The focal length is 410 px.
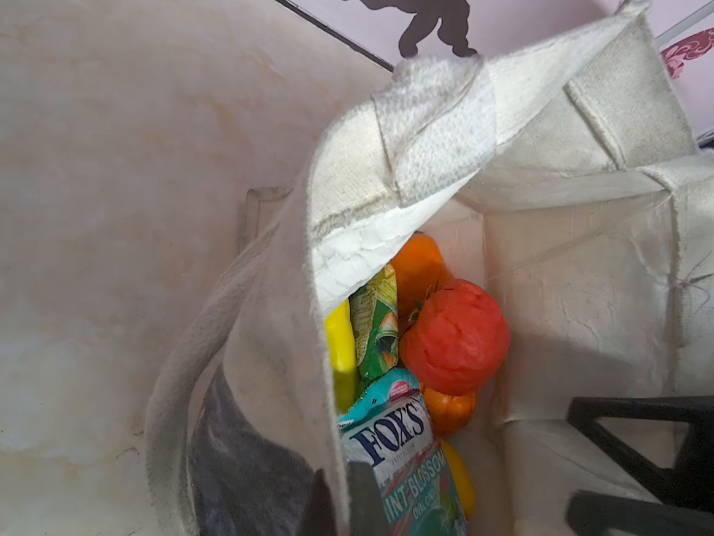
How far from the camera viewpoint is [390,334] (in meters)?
0.29

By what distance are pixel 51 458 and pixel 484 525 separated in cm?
28.8

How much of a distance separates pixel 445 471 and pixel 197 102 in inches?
14.20

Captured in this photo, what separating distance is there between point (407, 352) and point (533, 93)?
0.19 metres

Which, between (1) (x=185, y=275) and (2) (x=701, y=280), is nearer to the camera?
(2) (x=701, y=280)

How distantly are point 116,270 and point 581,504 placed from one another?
1.023ft

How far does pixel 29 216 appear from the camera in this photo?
0.905 feet

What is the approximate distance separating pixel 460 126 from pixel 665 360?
22.5cm

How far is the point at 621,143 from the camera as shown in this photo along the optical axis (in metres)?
0.21

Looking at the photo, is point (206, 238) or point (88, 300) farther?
point (206, 238)

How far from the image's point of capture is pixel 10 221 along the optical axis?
26.8 cm

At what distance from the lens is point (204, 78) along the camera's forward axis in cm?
39.6

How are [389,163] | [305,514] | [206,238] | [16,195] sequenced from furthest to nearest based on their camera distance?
[206,238], [16,195], [389,163], [305,514]

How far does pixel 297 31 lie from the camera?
493mm

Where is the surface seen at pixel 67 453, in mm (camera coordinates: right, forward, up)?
(-181, 251, -108)

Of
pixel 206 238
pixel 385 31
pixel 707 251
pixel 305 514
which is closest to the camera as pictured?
pixel 305 514

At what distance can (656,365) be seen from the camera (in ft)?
0.86

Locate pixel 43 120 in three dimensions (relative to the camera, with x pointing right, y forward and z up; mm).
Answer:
(-238, 299, 105)

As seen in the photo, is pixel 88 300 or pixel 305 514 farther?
pixel 88 300

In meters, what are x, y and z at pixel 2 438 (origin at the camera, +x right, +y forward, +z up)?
(-0.210, 0.235, -0.094)

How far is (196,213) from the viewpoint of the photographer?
34.8cm

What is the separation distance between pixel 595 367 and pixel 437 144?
0.23 m

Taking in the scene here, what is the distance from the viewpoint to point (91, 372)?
0.887ft
